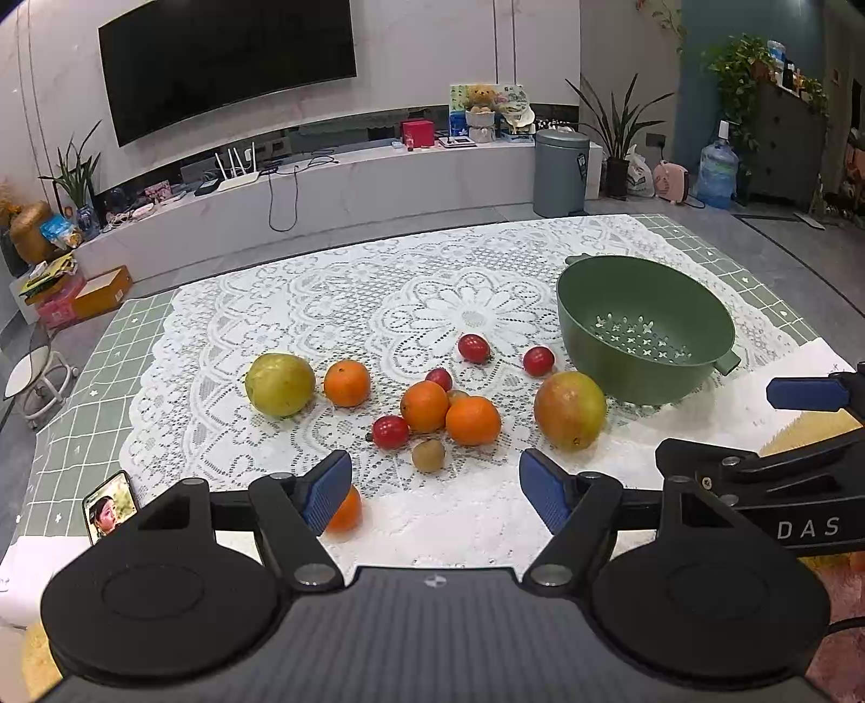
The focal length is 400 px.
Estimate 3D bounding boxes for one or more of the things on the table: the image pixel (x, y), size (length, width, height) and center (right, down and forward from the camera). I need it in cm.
orange fruit: [471, 420]; [4.2, 3.1, 4.1]; [3.5, 6.5, 33.9] cm
orange fruit: [424, 406]; [4.1, 3.3, 4.0]; [-0.7, 5.5, 35.5] cm
orange fruit: [346, 383]; [3.8, 3.7, 3.8]; [-8.1, 3.6, 38.6] cm

